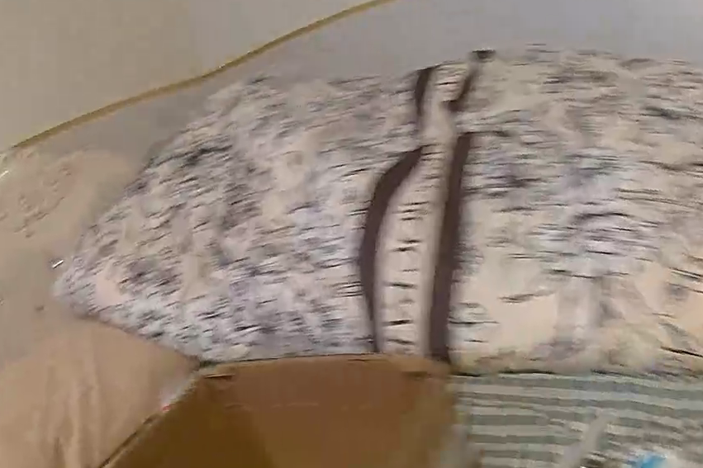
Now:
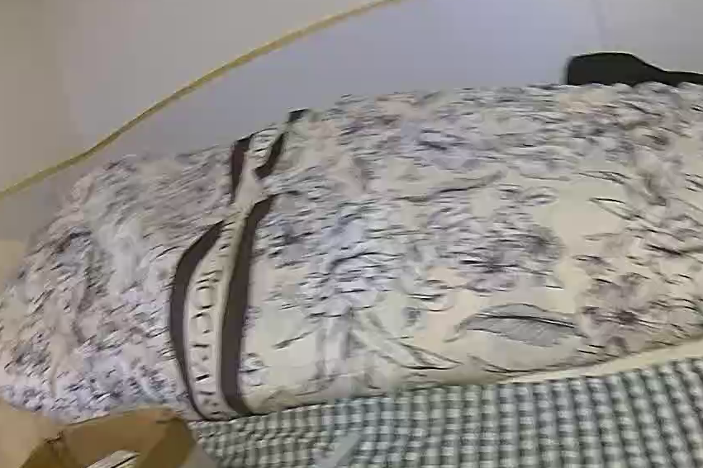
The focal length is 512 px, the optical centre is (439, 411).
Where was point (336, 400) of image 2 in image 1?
[570, 372]
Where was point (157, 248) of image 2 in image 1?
[340, 167]
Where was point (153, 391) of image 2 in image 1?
[322, 330]
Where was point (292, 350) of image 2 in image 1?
[528, 307]
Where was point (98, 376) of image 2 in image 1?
[247, 305]
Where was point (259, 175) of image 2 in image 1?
[450, 109]
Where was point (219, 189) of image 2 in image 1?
[392, 118]
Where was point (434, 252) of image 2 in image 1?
[701, 228]
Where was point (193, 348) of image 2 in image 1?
[388, 287]
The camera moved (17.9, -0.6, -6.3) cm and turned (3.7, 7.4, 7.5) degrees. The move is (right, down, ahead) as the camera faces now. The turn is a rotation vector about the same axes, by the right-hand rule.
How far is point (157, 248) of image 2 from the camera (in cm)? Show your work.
In image 1: (340, 167)
Lens distortion: too large to triangulate
Depth ≈ 64.0 cm
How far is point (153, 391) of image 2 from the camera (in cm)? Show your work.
In image 1: (322, 330)
Lens distortion: too large to triangulate
Depth ≈ 64.1 cm
